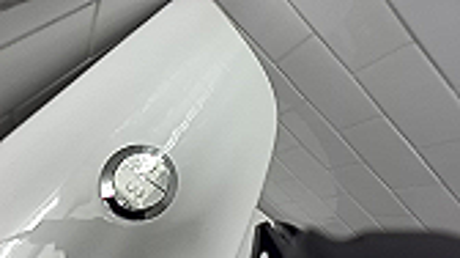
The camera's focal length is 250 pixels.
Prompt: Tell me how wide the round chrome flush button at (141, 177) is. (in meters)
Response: 0.055 m.

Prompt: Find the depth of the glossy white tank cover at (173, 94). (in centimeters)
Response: 22.7 cm.

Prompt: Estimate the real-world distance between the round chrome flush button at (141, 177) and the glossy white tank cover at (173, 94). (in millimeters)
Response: 80 mm.

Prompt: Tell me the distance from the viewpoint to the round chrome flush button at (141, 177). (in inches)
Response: 7.6 in.

